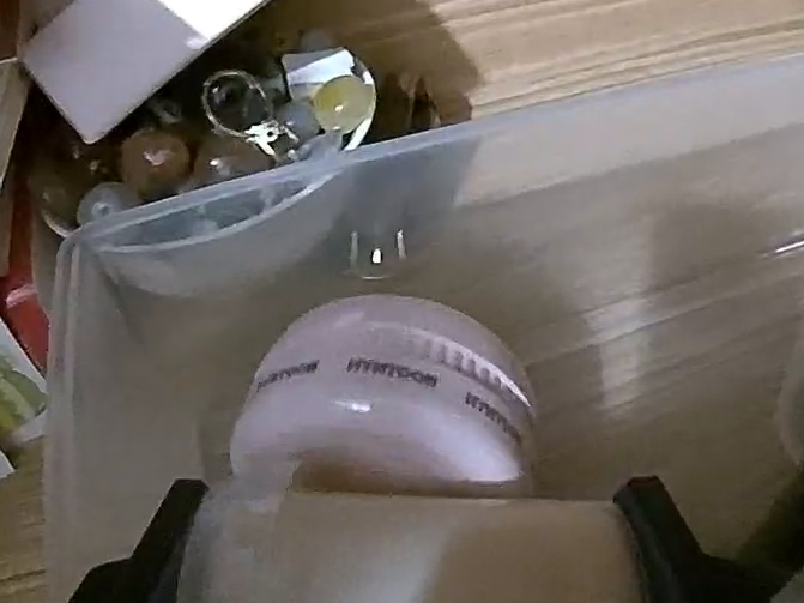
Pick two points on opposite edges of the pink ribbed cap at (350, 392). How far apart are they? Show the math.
Actual span: about 5.3 cm
Edge pixels: (249, 389), (533, 399)
Span in pixels = sqrt((533 - 249)^2 + (399 - 389)^2) = 284 px
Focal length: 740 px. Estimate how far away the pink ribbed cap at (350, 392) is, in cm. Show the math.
Distance = focal length * actual span / span in pixels = 740 * 5.3 / 284 = 13.8 cm
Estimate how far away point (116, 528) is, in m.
0.116
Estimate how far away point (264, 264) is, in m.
0.165
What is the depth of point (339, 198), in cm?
16.1
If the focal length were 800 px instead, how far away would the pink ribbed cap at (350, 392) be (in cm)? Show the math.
Distance = focal length * actual span / span in pixels = 800 * 5.3 / 284 = 14.9 cm
